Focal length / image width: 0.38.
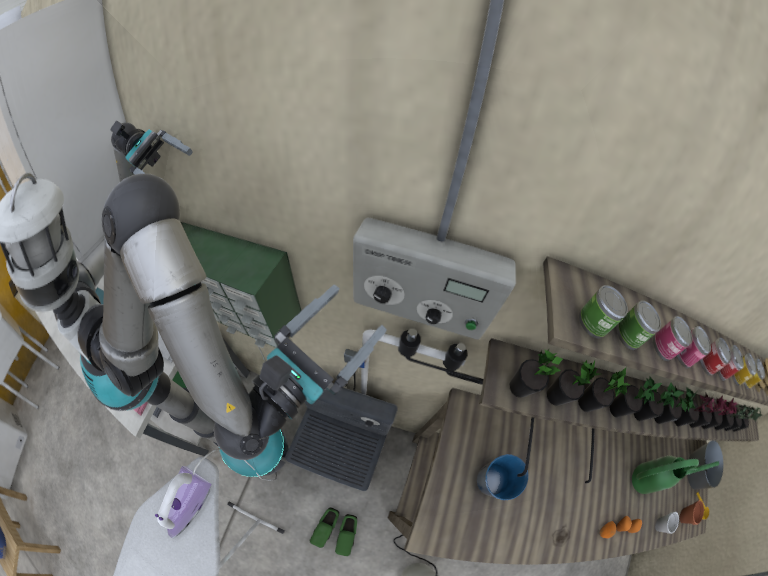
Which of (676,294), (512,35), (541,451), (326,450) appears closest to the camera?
(512,35)

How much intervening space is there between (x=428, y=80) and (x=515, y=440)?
1071mm

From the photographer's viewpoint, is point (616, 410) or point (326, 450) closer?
point (616, 410)

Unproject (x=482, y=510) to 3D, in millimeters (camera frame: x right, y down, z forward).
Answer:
(318, 719, 716)

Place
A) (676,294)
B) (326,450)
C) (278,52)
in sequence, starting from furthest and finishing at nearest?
1. (326,450)
2. (676,294)
3. (278,52)

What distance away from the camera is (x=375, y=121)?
400 millimetres

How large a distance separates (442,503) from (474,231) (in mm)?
815

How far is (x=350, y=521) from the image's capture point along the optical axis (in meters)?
1.28

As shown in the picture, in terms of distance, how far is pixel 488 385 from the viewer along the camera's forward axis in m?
0.63

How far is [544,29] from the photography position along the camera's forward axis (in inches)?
8.67

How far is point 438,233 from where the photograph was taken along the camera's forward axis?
0.51 metres

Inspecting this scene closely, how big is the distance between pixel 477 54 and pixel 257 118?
39.0cm

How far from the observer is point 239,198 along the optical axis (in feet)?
2.02

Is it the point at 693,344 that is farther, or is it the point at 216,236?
the point at 216,236

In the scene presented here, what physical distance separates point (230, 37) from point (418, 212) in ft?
1.56

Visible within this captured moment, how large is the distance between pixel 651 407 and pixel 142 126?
5.106 ft

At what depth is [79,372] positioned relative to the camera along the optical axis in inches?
35.88

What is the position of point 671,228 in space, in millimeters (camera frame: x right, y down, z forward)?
(501, -104, 325)

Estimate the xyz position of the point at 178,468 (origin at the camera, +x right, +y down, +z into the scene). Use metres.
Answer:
(-1.340, 1.177, 1.315)

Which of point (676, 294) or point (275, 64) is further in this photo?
point (676, 294)

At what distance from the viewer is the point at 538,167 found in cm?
36.9

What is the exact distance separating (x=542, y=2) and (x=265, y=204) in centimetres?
63.8

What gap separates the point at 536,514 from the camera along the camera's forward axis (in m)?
0.69
